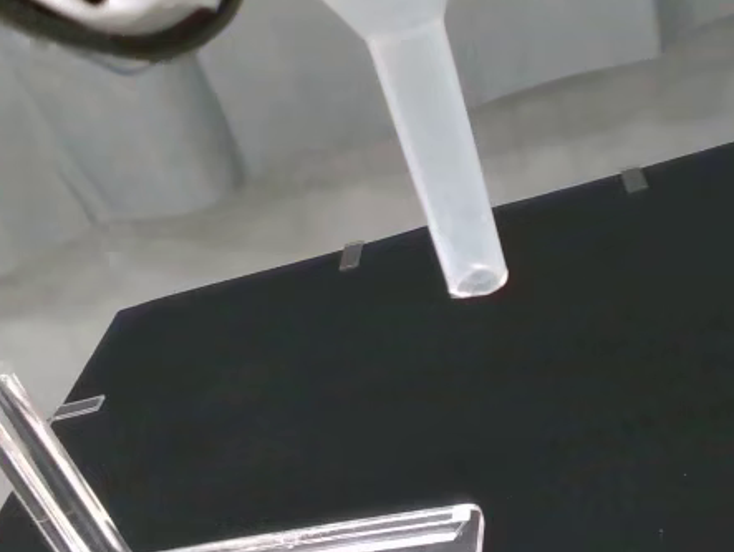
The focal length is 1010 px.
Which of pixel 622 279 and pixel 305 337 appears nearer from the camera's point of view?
pixel 622 279

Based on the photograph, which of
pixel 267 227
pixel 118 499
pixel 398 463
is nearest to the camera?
pixel 398 463

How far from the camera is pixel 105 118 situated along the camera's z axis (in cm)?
108.5

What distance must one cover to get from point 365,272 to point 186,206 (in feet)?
1.101

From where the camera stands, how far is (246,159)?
1.110 m

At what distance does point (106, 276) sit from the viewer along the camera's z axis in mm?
1318

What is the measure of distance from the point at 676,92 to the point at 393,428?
23.77 inches

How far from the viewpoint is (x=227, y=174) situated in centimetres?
113.3

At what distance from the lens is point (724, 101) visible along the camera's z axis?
109.2cm

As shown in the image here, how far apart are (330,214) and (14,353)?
50.9 cm

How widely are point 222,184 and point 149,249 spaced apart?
0.657ft

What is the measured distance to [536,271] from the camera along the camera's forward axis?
30.87 inches

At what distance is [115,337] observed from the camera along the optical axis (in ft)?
3.066

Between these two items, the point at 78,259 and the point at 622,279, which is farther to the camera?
the point at 78,259

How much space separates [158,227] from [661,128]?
61.0 cm

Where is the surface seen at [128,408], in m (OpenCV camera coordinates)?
(-0.187, 0.105, 0.814)

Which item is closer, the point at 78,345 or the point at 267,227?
the point at 267,227

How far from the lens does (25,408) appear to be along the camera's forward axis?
0.262 metres

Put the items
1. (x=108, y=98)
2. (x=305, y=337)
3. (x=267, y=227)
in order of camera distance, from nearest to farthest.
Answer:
(x=305, y=337) < (x=108, y=98) < (x=267, y=227)

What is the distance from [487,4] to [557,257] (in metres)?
0.293

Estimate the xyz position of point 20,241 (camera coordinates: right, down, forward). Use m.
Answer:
(-0.400, -0.040, 1.213)

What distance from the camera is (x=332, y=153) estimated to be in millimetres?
1154

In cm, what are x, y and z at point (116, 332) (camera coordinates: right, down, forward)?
(-22.6, 5.1, 94.0)
